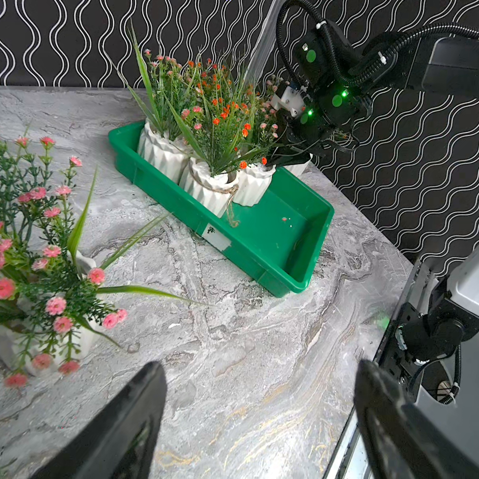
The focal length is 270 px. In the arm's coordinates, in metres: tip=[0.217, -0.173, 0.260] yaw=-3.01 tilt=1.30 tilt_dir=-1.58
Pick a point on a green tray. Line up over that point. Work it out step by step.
Green tray: pixel (274, 243)
Where the gripper would land: (144, 465)
Gap right in the image: about 0.145 m
Gap up in the image: about 0.316 m
Image right, in the arm's axes = (cos(yaw), sin(yaw)) = (cos(-3.01), sin(-3.01)) = (-0.991, -0.131)
Image up, in the arm's axes = (-sin(yaw), cos(yaw)) = (0.131, -0.991)
Move = gap right * image right + gap up * image up = 0.145 * (-0.991, -0.131) + 0.316 * (0.131, -0.991) = (-0.102, -0.332) m
Target = tip + move = (0.217, -0.173) + (-0.102, -0.332) = (0.115, -0.505) m
Length of the move = sqrt((-0.102)^2 + (-0.332)^2) = 0.347 m
Lined up before the move (within 0.02 m)? 0.347 >= 0.02, so no
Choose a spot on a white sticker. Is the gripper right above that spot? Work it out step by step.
White sticker: pixel (218, 240)
Where the gripper would land: (144, 465)
Gap right in the image: about 0.030 m
Gap up in the image: about 0.256 m
Image right, in the arm's axes = (cos(yaw), sin(yaw)) = (cos(-3.01), sin(-3.01)) = (-0.991, -0.131)
Image up, in the arm's axes = (-sin(yaw), cos(yaw)) = (0.131, -0.991)
Move = gap right * image right + gap up * image up = 0.030 * (-0.991, -0.131) + 0.256 * (0.131, -0.991) = (0.004, -0.258) m
Target = tip + move = (0.217, -0.173) + (0.004, -0.258) = (0.221, -0.431) m
Length of the move = sqrt(0.004^2 + (-0.258)^2) = 0.258 m
Lined up (within 0.02 m)? 0.258 >= 0.02, so no
